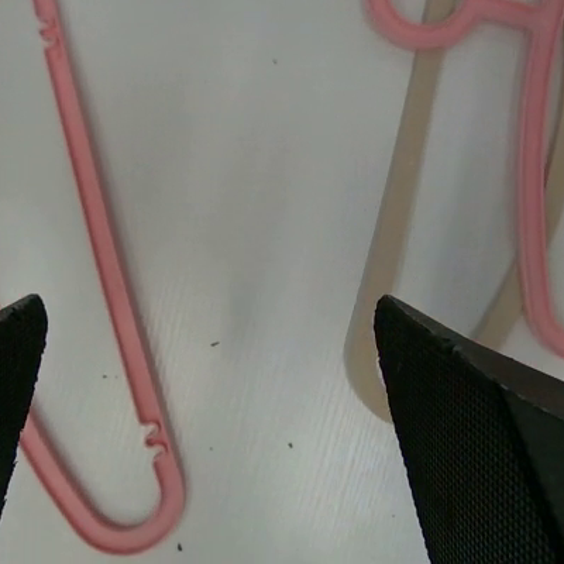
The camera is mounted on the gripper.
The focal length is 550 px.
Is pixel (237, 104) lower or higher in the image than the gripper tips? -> higher
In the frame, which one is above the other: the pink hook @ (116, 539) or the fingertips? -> the fingertips
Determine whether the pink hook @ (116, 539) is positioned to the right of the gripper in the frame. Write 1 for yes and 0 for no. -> 0
